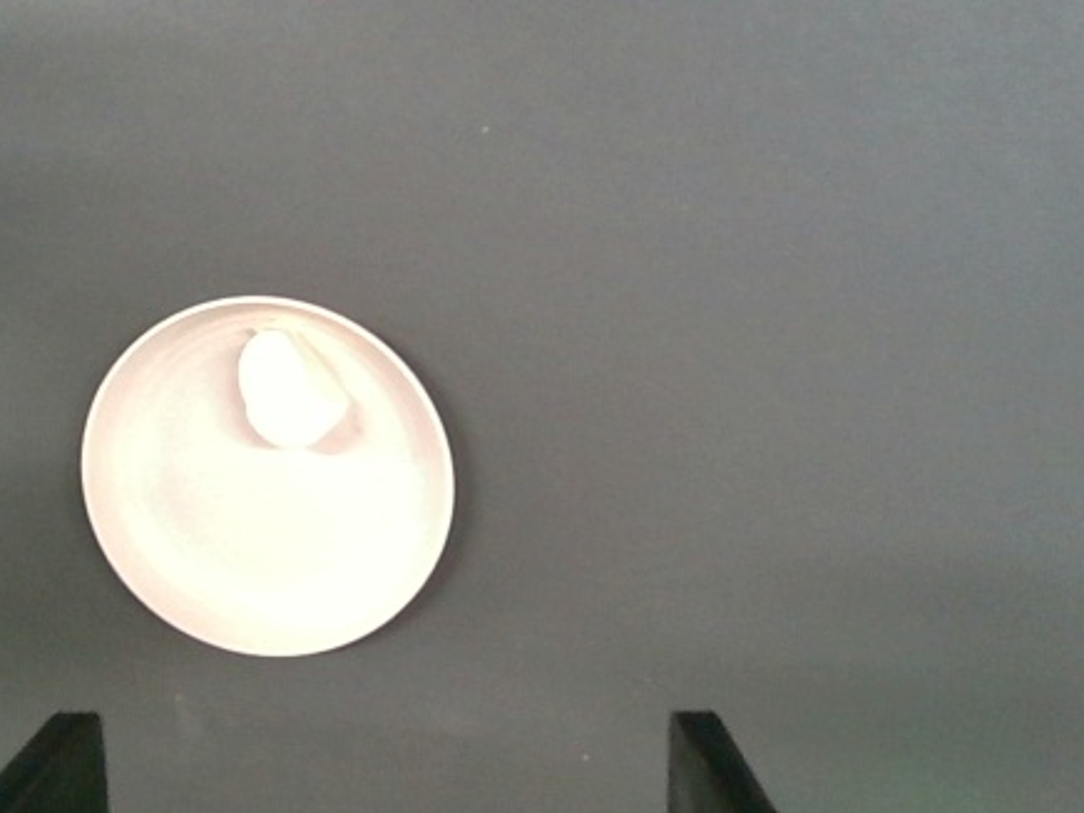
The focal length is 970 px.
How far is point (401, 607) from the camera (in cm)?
51.4
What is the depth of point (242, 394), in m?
0.513
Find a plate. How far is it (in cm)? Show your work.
Pixel: (267, 550)
Edges: (83, 476), (451, 476)
Size in pixels = 451 − 83 = 368 px
Real size ≈ 19.4 cm
Distance from the camera = focal length × real size ÷ size in pixels = 970 × 19.4 ÷ 368 = 51.1 cm
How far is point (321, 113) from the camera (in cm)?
48.6
